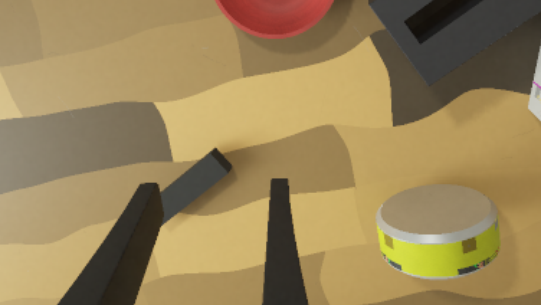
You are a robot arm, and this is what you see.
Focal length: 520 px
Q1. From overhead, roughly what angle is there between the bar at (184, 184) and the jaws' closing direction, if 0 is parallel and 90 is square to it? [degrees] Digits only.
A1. 39

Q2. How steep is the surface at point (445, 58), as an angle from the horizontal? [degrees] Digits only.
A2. 0

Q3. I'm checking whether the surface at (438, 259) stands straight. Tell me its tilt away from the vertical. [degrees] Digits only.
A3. 85

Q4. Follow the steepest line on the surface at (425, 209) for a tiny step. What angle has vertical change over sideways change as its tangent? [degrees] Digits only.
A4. 90

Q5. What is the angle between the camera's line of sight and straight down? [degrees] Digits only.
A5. 24

